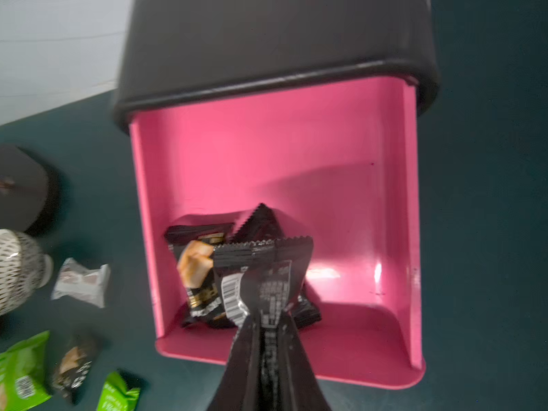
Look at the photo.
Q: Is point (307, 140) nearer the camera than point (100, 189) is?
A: yes
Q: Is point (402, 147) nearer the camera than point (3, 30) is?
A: yes
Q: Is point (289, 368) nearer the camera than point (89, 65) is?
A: yes
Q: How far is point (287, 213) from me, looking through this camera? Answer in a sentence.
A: The depth is 0.167 m.
